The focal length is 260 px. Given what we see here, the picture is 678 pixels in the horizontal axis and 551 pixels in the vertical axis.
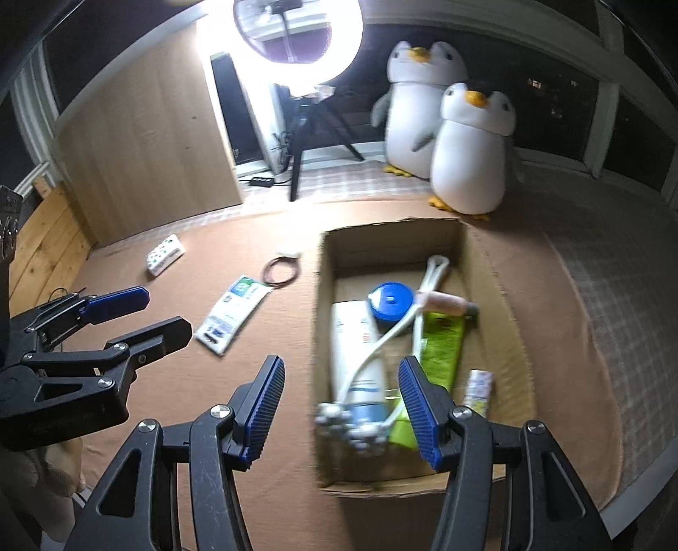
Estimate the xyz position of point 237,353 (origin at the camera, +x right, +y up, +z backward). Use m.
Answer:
(-0.121, -0.071, -0.286)

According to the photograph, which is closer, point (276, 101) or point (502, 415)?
point (502, 415)

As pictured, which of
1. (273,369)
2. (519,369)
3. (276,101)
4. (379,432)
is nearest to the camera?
(273,369)

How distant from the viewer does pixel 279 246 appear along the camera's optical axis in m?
0.38

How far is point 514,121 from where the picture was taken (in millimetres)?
232

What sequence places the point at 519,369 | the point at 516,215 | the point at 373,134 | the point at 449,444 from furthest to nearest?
the point at 373,134 > the point at 516,215 > the point at 519,369 > the point at 449,444

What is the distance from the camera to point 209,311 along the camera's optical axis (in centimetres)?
33.1

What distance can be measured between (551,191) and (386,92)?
16.23 inches

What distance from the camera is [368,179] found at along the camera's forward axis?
18.39 inches

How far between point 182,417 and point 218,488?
272 millimetres

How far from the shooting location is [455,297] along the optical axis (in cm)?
24.5

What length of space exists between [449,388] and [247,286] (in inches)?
10.86

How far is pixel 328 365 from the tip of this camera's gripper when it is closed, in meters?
0.11

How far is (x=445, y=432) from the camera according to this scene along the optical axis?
6.9 centimetres

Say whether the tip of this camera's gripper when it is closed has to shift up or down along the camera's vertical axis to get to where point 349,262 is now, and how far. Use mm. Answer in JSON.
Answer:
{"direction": "up", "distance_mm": 74}

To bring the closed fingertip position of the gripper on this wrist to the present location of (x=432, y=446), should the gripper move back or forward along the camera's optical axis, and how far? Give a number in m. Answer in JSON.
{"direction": "back", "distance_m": 0.062}

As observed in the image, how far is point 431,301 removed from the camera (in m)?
0.23

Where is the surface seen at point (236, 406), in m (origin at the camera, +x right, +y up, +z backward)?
(-0.036, -0.039, -0.079)

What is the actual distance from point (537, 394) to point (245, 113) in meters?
0.70

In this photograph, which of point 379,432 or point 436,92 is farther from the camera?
point 436,92

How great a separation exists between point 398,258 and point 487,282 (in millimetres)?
116

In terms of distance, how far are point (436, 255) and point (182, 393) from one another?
0.36 metres

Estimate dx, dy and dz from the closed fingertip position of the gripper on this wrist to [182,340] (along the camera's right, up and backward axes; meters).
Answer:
(-0.094, 0.009, -0.002)

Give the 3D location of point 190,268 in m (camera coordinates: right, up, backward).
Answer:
(-0.257, 0.042, -0.393)

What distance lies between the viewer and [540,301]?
0.851ft

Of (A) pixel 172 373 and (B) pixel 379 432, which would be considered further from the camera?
(A) pixel 172 373

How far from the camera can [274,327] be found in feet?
0.99
